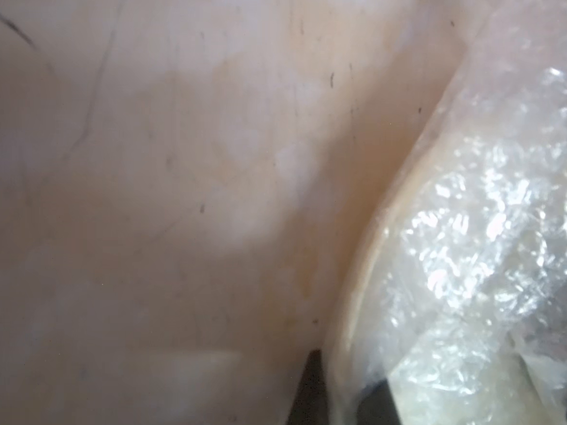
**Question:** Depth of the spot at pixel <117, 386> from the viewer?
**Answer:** 79 millimeters

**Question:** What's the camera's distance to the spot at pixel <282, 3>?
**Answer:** 79 millimeters

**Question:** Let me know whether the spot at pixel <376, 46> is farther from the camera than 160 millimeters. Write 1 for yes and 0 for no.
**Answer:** 0

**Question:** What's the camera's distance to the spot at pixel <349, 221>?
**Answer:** 94 millimeters

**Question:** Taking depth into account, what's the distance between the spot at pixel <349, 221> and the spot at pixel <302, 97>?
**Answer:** 35 millimeters

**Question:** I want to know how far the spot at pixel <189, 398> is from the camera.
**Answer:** 85 millimeters

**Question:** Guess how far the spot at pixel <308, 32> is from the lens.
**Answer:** 82 millimeters

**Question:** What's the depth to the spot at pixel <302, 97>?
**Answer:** 84 millimeters

